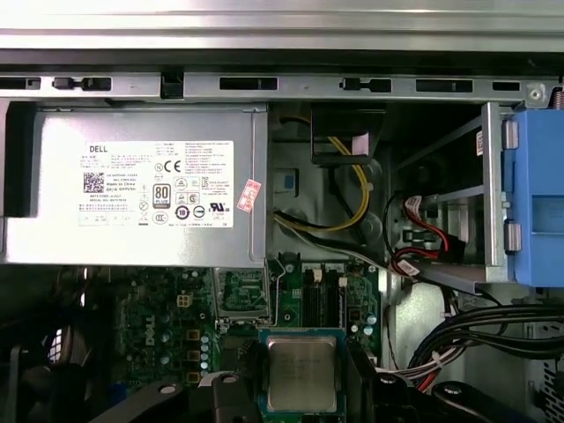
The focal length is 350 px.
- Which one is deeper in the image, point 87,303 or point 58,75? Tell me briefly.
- Point 87,303 is more distant.
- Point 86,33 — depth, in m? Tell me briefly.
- 0.158 meters.
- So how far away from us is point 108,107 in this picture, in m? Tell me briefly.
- About 0.170 meters from the camera.
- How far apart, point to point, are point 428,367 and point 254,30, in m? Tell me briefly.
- ~0.243 meters
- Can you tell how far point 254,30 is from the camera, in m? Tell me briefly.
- Maybe 0.158 meters.
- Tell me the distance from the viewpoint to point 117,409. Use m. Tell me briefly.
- It's roughly 0.091 meters from the lens.
